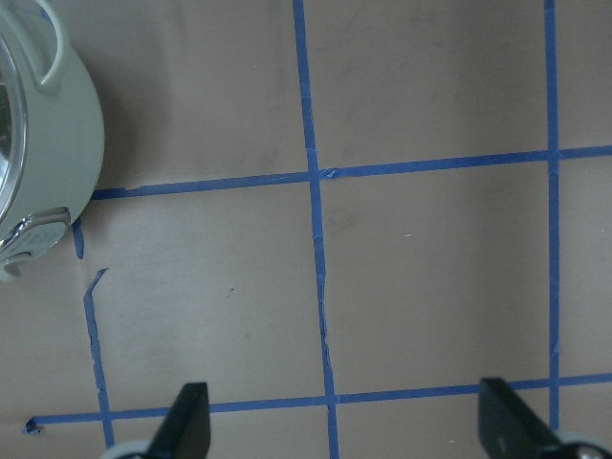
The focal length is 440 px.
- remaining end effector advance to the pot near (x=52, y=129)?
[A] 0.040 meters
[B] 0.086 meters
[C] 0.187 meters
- C
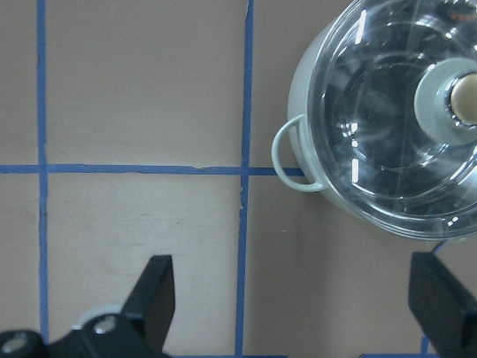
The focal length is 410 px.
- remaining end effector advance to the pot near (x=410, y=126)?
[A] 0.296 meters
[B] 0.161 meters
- A
